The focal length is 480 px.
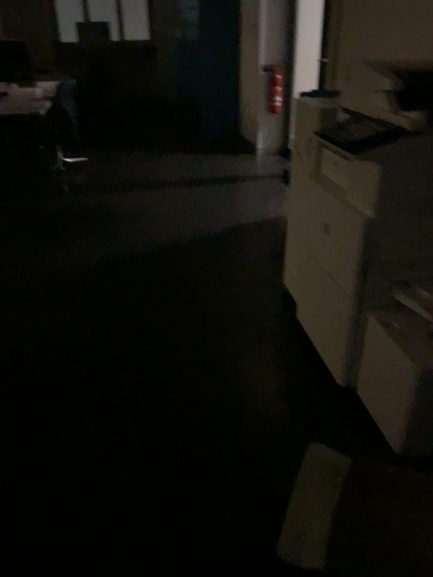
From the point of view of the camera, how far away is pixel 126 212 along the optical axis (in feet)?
13.0

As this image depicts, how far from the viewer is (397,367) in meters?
1.60

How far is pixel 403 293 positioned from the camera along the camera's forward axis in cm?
170

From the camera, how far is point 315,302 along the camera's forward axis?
6.48ft

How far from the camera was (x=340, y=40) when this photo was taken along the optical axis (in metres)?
3.05

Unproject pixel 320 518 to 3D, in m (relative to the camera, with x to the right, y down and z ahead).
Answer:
(0.25, 0.57, 1.16)

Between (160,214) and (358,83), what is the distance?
7.65 ft

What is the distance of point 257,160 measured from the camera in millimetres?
4832

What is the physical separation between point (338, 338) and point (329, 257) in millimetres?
316

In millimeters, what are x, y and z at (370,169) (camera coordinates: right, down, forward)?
(542, -398, 1693)

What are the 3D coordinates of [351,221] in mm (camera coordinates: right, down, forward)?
(482, -217, 1704)

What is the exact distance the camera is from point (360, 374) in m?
1.77

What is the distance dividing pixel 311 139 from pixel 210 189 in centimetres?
240

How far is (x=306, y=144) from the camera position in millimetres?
2035

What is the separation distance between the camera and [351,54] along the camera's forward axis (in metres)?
2.93
